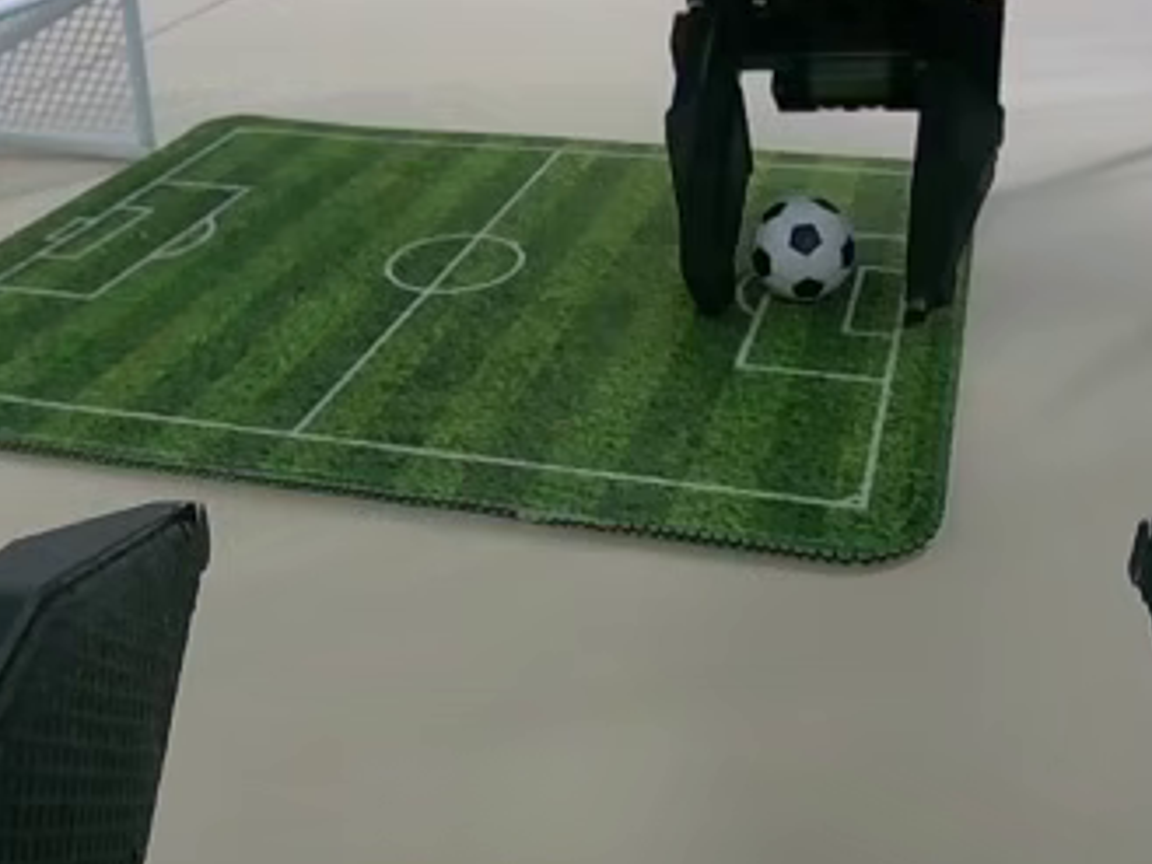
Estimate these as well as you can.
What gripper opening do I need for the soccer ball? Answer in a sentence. I'd estimate 2.2 centimetres.
